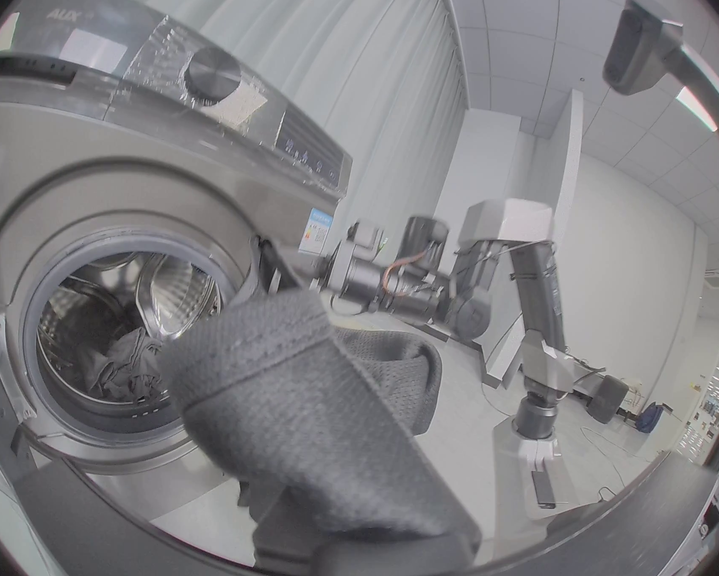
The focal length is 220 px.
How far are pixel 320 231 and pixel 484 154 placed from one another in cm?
273.8

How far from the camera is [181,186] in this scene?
179 mm

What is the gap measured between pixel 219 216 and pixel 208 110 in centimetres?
12.3

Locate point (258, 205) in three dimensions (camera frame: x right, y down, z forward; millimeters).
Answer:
(-135, -109, 266)

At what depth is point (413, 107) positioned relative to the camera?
118.2 cm

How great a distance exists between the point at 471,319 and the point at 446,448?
0.94 m

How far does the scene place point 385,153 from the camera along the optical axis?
1.17 meters

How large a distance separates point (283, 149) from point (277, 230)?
0.12m

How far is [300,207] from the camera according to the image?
33.1cm

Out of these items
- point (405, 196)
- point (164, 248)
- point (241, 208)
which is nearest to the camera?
point (164, 248)

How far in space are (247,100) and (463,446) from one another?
134.6 centimetres

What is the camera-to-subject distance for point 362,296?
26.6 centimetres

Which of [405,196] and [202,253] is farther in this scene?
[405,196]

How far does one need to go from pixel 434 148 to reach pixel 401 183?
69.9 cm

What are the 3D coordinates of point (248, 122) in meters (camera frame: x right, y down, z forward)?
(-0.126, -0.187, 0.195)

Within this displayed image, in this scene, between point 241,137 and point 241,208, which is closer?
point 241,137

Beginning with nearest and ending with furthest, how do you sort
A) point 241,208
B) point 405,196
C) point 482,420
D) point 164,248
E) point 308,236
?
point 164,248 < point 241,208 < point 308,236 < point 482,420 < point 405,196

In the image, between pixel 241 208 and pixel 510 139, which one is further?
pixel 510 139

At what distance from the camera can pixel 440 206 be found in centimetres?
241.5

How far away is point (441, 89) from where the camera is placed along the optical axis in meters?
1.39

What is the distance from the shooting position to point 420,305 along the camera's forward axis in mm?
277

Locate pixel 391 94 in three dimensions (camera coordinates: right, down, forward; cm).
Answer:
(17.5, -106.9, 95.7)

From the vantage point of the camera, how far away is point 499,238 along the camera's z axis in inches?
9.54
